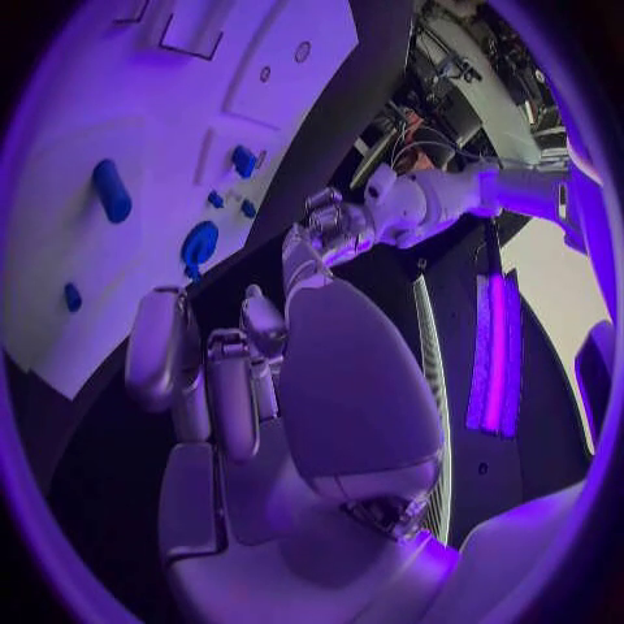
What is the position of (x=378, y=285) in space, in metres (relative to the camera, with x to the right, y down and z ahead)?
(0.761, -0.221, 1.753)

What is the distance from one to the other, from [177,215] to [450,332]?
256.2 cm

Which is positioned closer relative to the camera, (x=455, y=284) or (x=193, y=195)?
(x=193, y=195)

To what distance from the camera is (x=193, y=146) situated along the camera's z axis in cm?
10.8

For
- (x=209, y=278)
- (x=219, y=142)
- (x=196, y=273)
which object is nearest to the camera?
(x=219, y=142)

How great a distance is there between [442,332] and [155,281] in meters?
2.642

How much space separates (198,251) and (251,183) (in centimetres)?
11.6

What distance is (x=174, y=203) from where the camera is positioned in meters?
0.135

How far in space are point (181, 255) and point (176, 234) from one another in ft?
0.132

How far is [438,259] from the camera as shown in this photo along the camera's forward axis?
251.5cm

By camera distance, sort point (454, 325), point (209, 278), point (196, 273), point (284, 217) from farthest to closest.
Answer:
point (454, 325)
point (284, 217)
point (209, 278)
point (196, 273)

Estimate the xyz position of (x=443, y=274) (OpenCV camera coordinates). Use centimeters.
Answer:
(218.6, -46.7, 227.3)

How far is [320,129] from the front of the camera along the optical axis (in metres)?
0.275

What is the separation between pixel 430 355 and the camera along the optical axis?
176.4 cm

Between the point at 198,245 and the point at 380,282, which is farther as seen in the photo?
the point at 380,282

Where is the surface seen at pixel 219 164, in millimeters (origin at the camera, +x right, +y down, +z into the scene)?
(-93, -126, 149)

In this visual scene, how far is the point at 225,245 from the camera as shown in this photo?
0.307m

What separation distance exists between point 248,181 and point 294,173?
15.5cm

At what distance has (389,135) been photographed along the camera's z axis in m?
1.050

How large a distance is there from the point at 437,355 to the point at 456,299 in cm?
76.0

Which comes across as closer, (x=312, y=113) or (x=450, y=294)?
(x=312, y=113)

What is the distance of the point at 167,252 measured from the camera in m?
0.171

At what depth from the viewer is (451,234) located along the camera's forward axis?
7.199ft
